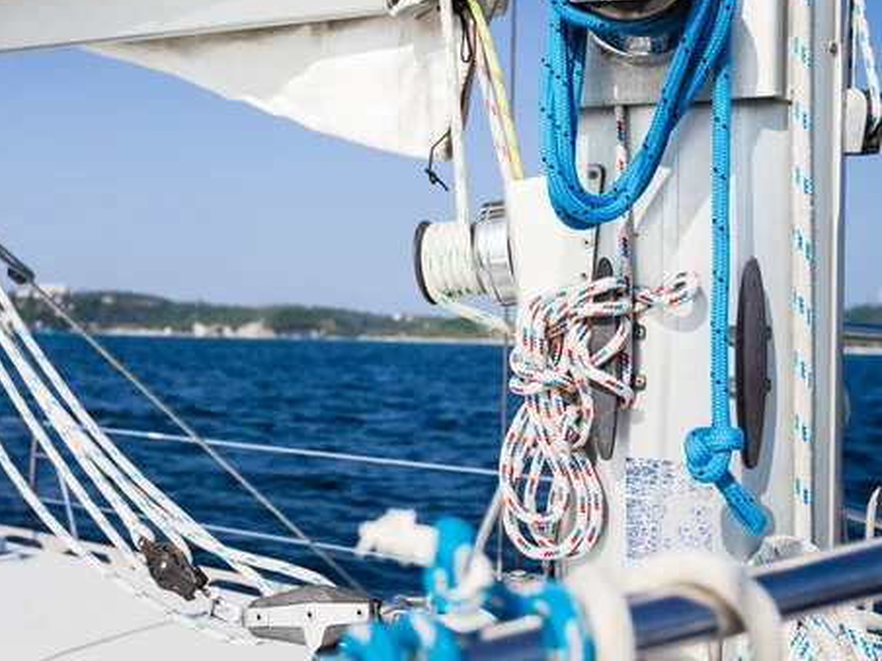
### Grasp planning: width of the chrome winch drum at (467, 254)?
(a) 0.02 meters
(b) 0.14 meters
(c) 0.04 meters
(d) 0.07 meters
(b) 0.14 meters

